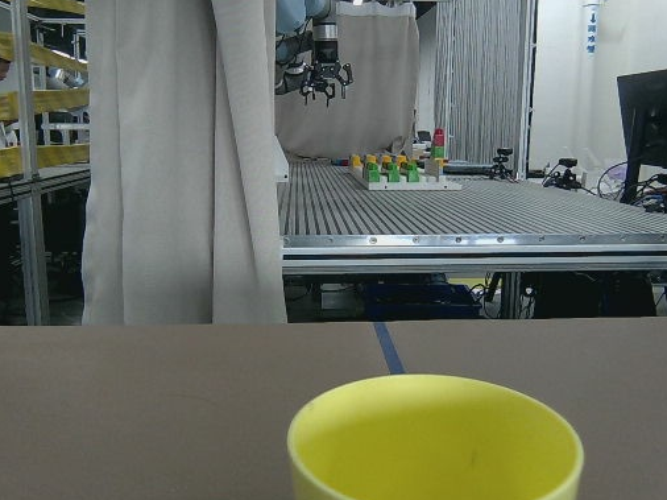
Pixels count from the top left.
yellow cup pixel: (435, 468)
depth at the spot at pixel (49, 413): 373 millimetres
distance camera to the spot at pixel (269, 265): 1025 millimetres
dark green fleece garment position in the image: not in this picture
